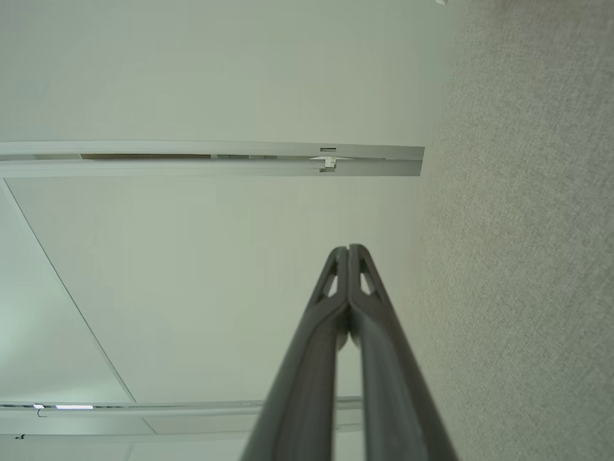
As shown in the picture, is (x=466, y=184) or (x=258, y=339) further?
(x=258, y=339)

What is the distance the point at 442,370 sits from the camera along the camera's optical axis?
30.7 centimetres

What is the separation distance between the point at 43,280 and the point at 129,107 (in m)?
0.621

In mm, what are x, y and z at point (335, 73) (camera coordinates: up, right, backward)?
(313, 58, -620)

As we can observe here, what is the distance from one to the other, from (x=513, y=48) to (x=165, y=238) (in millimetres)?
855

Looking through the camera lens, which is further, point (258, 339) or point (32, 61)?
point (258, 339)

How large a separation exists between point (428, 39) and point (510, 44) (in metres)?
0.454

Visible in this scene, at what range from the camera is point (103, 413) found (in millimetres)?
1358

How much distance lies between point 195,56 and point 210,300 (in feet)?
2.191

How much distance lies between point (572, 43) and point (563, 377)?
17.9 centimetres

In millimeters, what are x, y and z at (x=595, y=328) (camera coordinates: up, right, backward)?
(-48, 139, -135)

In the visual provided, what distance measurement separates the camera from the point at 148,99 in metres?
0.669

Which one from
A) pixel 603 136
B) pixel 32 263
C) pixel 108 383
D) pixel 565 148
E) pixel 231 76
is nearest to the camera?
pixel 603 136

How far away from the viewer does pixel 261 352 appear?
1125 mm

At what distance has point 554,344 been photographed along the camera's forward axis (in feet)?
0.528

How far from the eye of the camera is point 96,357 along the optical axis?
115.4cm

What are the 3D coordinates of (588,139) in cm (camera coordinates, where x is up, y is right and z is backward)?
(4.5, 13.9, -13.9)

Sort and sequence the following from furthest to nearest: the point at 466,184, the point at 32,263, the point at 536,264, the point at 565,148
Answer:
the point at 32,263 > the point at 466,184 > the point at 536,264 > the point at 565,148

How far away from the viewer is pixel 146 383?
1.245m

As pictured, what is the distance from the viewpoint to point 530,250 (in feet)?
0.592

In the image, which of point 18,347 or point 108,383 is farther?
point 108,383

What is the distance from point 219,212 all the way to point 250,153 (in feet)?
0.593

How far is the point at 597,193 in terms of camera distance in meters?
0.134
